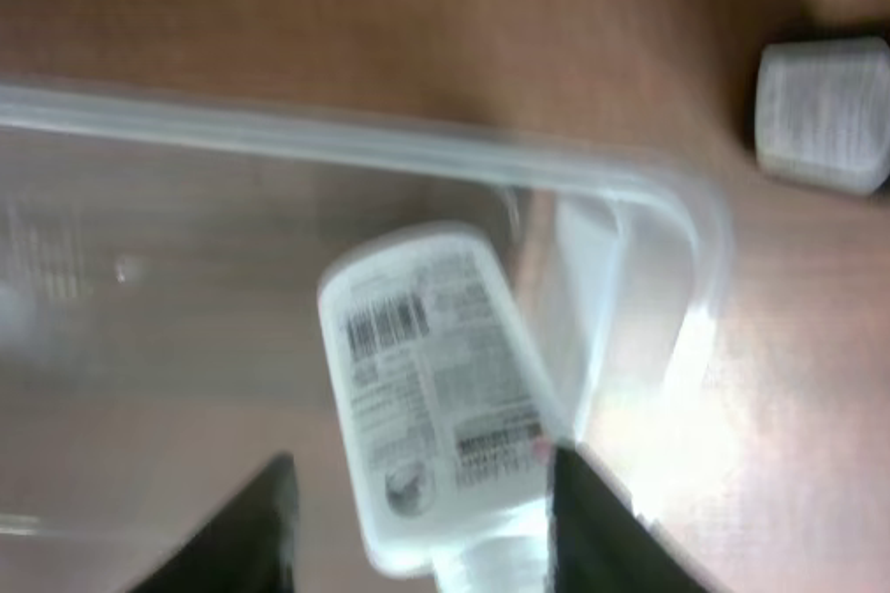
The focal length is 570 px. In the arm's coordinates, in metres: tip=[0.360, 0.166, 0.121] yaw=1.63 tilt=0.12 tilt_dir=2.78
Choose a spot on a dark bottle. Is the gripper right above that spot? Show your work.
Dark bottle: pixel (857, 117)
Spot straight below the gripper: (389, 305)
Offset right in the picture ≈ 0.126 m
Offset up in the picture ≈ 0.056 m
Picture right, in the arm's axes = (cos(yaw), sin(yaw)) = (cos(1.63), sin(1.63)) = (-0.059, 0.998)
Picture up, in the arm's axes = (-sin(yaw), cos(yaw)) = (-0.998, -0.059)
Move = offset right × picture right + offset up × picture up = 0.126 × (-0.059, 0.998) + 0.056 × (-0.998, -0.059) = (-0.063, 0.122) m
Goal = tip + move = (0.360, 0.166) + (-0.063, 0.122) = (0.297, 0.288) m
Length of the move = √((-0.063)² + 0.122²) = 0.137 m
Lined up (within 0.02 m)? 0.137 ≥ 0.02, so no
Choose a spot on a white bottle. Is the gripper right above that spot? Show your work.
White bottle: pixel (451, 426)
Spot straight below the gripper: (389, 305)
Offset right in the picture ≈ 0.015 m
Offset up in the picture ≈ -0.022 m
Picture right, in the arm's axes = (cos(yaw), sin(yaw)) = (cos(1.63), sin(1.63)) = (-0.059, 0.998)
Picture up, in the arm's axes = (-sin(yaw), cos(yaw)) = (-0.998, -0.059)
Move = offset right × picture right + offset up × picture up = 0.015 × (-0.059, 0.998) + (-0.022) × (-0.998, -0.059) = (0.021, 0.016) m
Goal = tip + move = (0.360, 0.166) + (0.021, 0.016) = (0.381, 0.182) m
Length of the move = √(0.021² + 0.016²) = 0.026 m
Lined up (within 0.02 m)? 0.026 ≥ 0.02, so no
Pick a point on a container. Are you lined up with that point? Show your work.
Container: pixel (95, 238)
Spot straight below the gripper: (389, 305)
Offset right in the picture ≈ -0.107 m
Offset up in the picture ≈ 0.010 m
Picture right, in the arm's axes = (cos(yaw), sin(yaw)) = (cos(1.63), sin(1.63)) = (-0.059, 0.998)
Picture up, in the arm's axes = (-sin(yaw), cos(yaw)) = (-0.998, -0.059)
Move = offset right × picture right + offset up × picture up = -0.107 × (-0.059, 0.998) + 0.010 × (-0.998, -0.059) = (-0.004, -0.107) m
Goal = tip + move = (0.360, 0.166) + (-0.004, -0.107) = (0.356, 0.059) m
Length of the move = √((-0.004)² + (-0.107)²) = 0.107 m
Lined up (within 0.02 m)? 0.107 ≥ 0.02, so no
